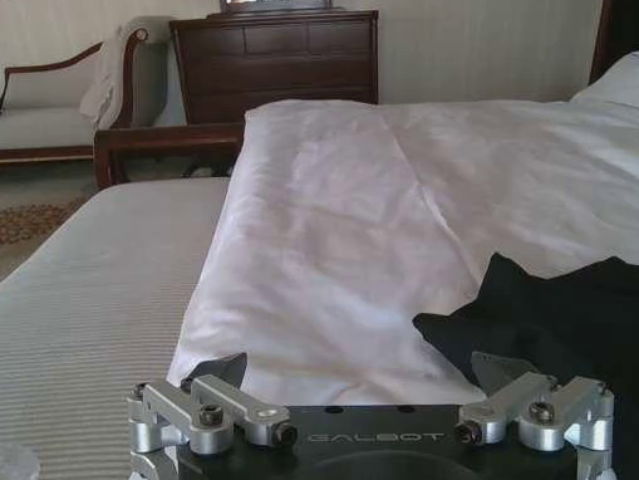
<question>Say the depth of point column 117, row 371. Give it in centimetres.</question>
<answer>About 69.2cm from the camera.</answer>
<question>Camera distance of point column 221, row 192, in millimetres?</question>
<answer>1371mm, roughly.</answer>
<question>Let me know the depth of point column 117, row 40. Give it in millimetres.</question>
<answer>Its depth is about 2586mm.</answer>
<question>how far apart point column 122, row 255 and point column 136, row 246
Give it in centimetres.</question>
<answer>~4.3cm</answer>
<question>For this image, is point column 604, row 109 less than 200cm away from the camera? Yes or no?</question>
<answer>Yes.</answer>
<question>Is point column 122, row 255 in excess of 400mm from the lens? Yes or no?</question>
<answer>Yes.</answer>
